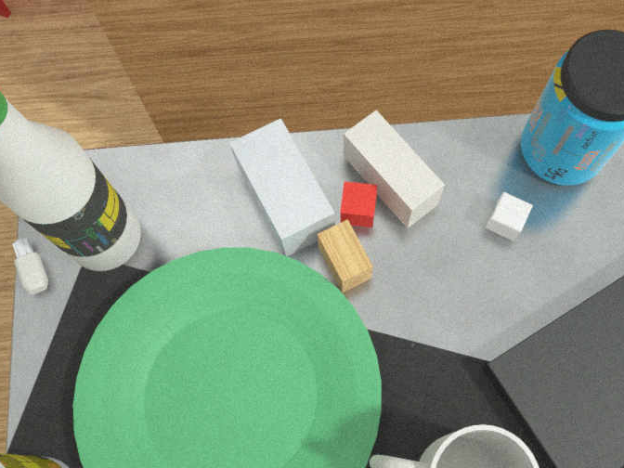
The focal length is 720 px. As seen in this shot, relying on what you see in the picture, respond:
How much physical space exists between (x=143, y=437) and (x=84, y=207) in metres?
0.180

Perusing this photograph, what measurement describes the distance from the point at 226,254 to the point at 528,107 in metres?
0.841

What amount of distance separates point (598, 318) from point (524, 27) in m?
0.601

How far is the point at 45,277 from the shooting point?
58.8 cm

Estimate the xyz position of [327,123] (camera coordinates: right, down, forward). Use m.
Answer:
(0.027, -0.192, 1.253)

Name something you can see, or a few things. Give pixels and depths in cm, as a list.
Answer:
- block [283, 186]: 56.6 cm
- jar [591, 106]: 48.7 cm

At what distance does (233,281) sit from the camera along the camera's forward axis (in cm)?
57.7

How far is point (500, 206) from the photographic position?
57.4cm

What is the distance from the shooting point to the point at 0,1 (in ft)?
4.907

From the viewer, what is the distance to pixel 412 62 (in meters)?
1.086

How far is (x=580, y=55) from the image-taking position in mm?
498

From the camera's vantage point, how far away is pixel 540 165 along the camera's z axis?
0.588m

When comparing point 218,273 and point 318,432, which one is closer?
point 318,432

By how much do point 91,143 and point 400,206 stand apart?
1.011m

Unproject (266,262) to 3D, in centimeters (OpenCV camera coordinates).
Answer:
(-3.6, 2.2, 57.6)

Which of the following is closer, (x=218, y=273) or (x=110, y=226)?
(x=110, y=226)

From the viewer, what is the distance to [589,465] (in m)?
0.509

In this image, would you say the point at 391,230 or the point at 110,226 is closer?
the point at 110,226
